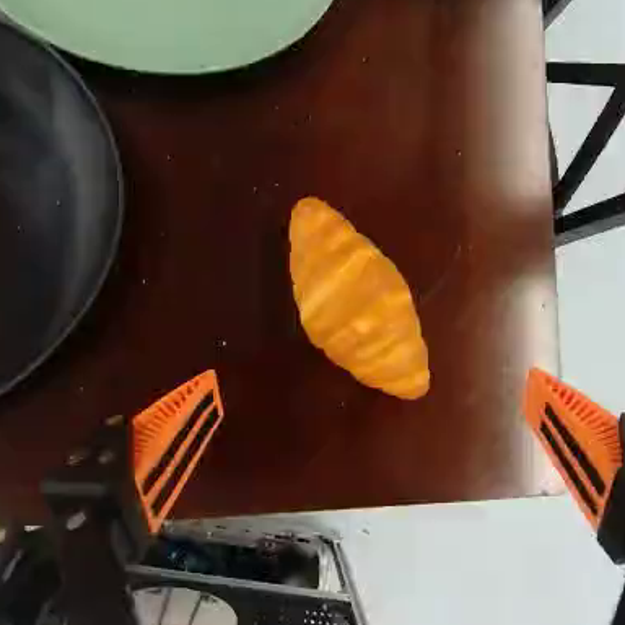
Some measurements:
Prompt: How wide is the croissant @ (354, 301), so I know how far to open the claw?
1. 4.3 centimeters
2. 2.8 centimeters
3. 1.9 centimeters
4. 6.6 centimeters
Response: 4

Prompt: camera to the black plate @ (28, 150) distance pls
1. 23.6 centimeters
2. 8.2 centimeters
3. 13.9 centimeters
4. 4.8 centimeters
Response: 1

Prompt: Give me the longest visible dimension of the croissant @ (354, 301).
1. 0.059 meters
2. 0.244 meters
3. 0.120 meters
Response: 3

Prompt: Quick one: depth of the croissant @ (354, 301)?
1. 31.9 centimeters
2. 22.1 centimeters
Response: 2

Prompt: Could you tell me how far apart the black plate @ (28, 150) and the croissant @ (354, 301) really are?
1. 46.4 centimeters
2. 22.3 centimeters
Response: 2

